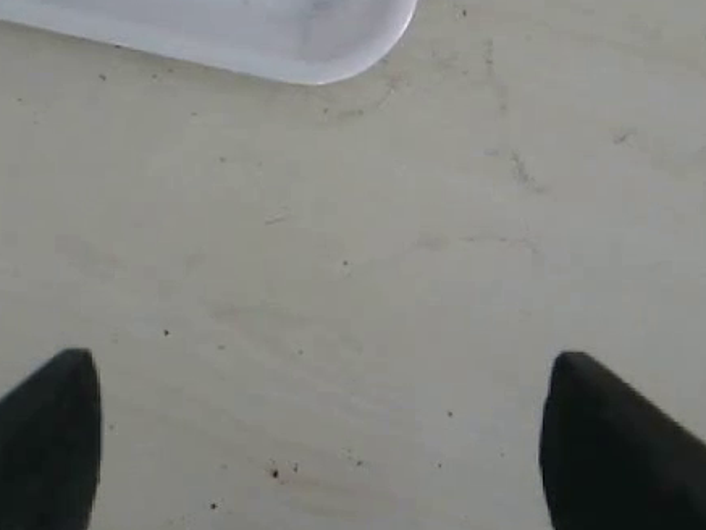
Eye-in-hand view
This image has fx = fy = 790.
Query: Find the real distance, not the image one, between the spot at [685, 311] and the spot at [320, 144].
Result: Around 125 mm.
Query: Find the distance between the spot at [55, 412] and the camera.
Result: The depth is 99 mm.
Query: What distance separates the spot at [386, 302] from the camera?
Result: Around 248 mm.
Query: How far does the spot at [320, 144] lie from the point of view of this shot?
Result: 238 mm, roughly.
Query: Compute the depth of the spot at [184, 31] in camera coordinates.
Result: The camera is 227 mm from the spot at [184, 31].
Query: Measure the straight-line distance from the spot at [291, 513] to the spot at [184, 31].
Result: roughly 152 mm
